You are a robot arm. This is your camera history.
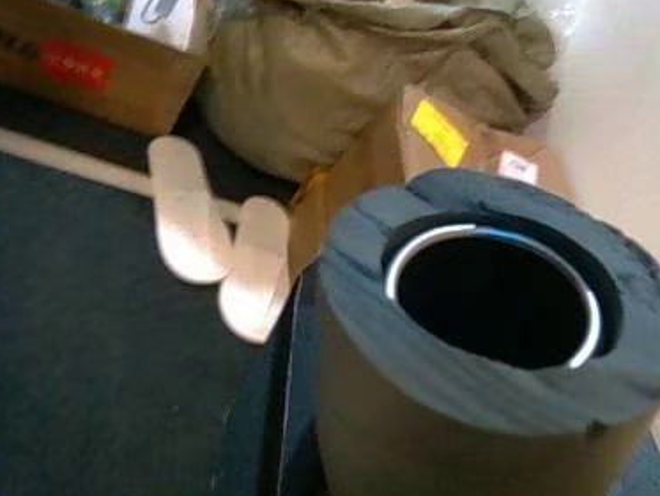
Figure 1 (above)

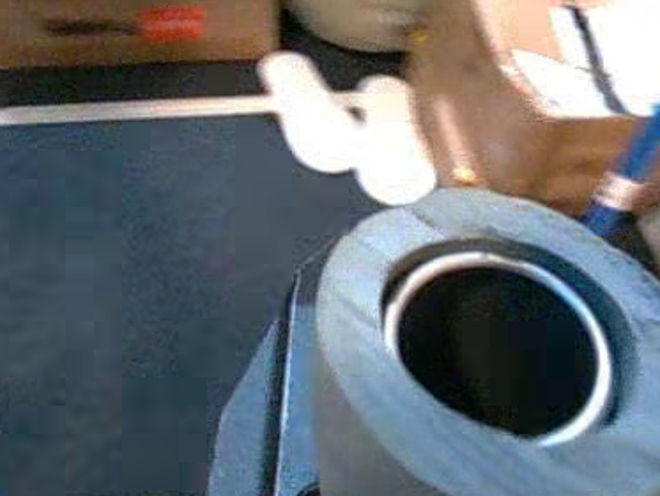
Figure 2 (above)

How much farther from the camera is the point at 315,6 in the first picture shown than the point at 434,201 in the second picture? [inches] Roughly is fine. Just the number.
36

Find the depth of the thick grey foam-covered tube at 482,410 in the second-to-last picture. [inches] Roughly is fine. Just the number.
3

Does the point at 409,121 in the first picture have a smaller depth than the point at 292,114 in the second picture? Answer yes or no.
yes

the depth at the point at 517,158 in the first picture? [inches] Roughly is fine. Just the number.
42

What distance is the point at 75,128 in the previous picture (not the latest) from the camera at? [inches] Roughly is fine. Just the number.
42

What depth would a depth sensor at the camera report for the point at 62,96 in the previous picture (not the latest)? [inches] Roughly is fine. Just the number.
42

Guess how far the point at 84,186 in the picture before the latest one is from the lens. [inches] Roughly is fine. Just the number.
40

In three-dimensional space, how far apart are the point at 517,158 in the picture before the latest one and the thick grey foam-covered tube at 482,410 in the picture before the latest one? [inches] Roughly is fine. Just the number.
41

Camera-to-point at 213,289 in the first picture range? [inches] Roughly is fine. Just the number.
41

